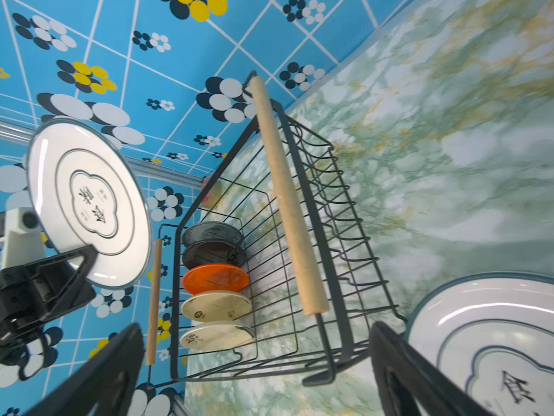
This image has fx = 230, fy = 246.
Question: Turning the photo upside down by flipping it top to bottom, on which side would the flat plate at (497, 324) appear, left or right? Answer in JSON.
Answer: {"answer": "right"}

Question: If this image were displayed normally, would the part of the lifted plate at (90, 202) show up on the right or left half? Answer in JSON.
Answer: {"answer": "left"}

